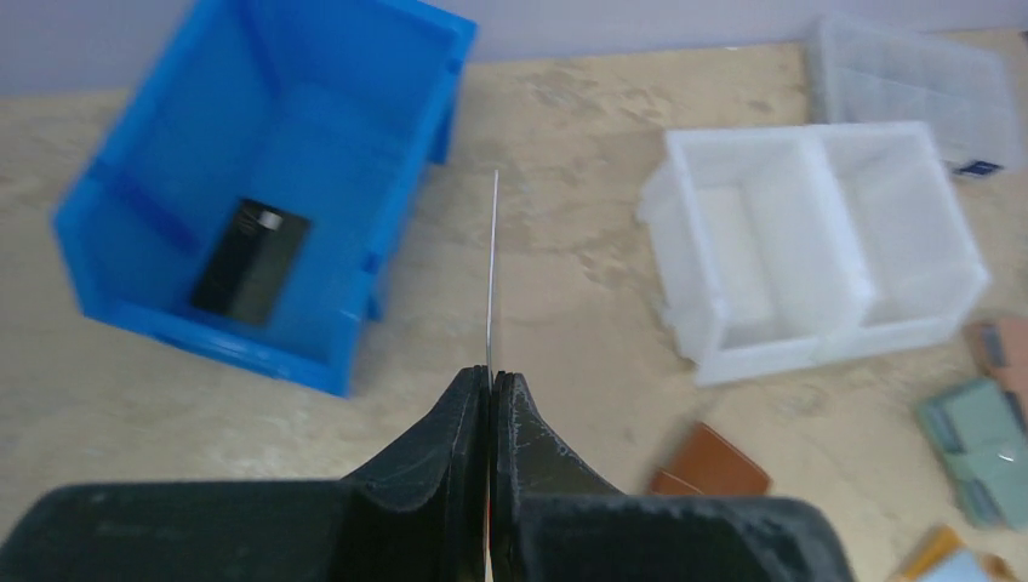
Operator: Which way should the dark grey VIP card at pixel (236, 290) slide to get closer to the centre of the photo, right or left?
Robot: right
Operator: Does the blue bin at pixel (287, 115) fall inside the left half of the frame?
Robot: yes
